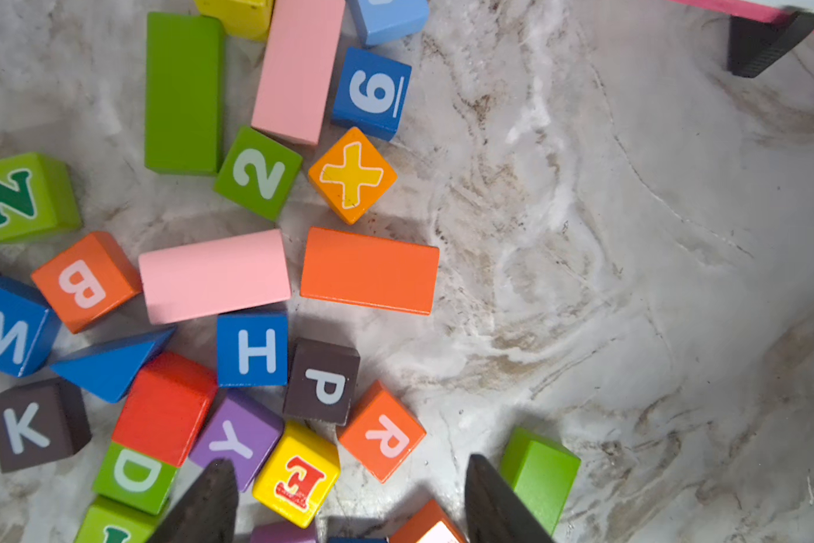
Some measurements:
**Does the plain green bar at pixel (184,38) fall inside the right half of the frame? Return JSON.**
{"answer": "no"}

**Measured horizontally, which side edge of the photo is a longer distance from the purple block at pixel (243,431): left or right? Return JSON.**
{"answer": "right"}

**With pixel rows counted downward from the top edge, which has the smaller row number, the pink bar at pixel (305,28) or the purple block at pixel (243,431)? Return JSON.**
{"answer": "the pink bar"}

